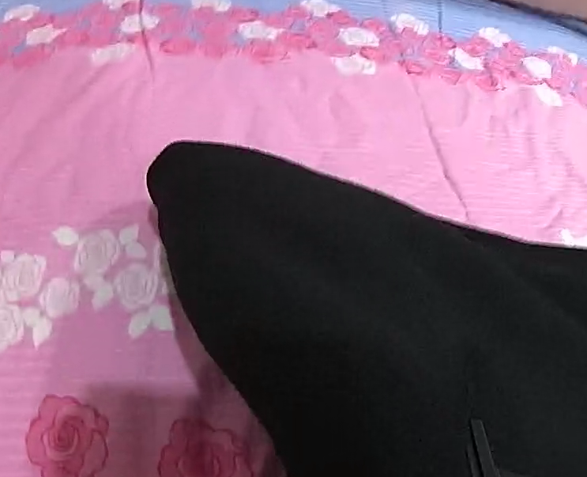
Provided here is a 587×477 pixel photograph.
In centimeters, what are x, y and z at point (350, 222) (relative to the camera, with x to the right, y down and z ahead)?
(2.1, -0.6, 17.9)

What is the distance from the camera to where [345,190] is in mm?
198

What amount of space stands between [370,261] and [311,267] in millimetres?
21

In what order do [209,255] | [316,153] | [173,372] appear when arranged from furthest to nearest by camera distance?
[316,153] > [173,372] > [209,255]

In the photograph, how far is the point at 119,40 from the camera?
1.176 feet

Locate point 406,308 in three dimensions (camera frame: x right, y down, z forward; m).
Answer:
(0.036, 0.022, 0.152)

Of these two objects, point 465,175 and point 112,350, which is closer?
point 112,350

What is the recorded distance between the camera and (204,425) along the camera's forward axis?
0.175m

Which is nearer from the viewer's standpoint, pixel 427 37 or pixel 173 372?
pixel 173 372

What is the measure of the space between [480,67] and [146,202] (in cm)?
33.0

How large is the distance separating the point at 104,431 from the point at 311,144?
0.654 feet

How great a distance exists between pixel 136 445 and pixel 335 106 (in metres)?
0.249

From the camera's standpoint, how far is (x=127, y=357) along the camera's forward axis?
0.189 metres

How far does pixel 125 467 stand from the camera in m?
0.159

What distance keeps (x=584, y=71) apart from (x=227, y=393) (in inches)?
20.62

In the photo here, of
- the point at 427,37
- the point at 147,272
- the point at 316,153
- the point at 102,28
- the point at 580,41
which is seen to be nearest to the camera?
the point at 147,272

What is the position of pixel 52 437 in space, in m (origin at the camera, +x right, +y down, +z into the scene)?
(-0.097, 0.069, 0.162)

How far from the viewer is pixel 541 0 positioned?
0.487 meters

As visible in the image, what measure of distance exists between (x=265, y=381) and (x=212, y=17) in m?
0.368

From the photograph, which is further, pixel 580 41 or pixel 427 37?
pixel 580 41

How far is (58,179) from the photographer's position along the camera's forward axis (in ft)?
0.820

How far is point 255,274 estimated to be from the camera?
0.499 feet

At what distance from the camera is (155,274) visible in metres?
0.218
